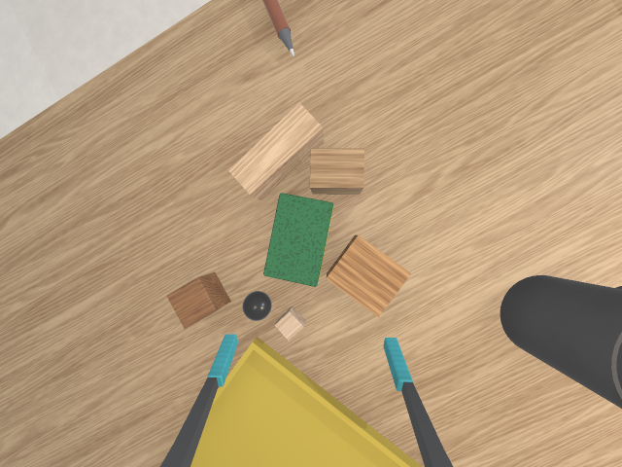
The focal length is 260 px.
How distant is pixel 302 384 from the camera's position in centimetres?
27.4

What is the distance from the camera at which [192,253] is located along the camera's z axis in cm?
30.3

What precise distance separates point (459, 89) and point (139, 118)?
0.371m

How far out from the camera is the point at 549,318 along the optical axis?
215 millimetres

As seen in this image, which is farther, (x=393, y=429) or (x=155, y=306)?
(x=155, y=306)

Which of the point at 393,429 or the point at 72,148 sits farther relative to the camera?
the point at 72,148

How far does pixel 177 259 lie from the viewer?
0.998 feet

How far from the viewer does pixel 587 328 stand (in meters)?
0.184

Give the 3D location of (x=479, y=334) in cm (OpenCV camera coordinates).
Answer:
(18.2, 10.8, 27.6)

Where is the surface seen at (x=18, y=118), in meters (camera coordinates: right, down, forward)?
(-1.344, -0.530, 1.178)

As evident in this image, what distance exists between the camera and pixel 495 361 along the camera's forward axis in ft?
0.899

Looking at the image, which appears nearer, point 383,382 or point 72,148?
point 383,382

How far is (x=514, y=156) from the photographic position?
274 millimetres

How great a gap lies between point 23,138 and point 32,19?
152.2 cm

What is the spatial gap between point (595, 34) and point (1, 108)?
1.995 meters

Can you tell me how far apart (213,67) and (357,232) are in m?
0.257

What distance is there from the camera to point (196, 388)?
30.1 cm
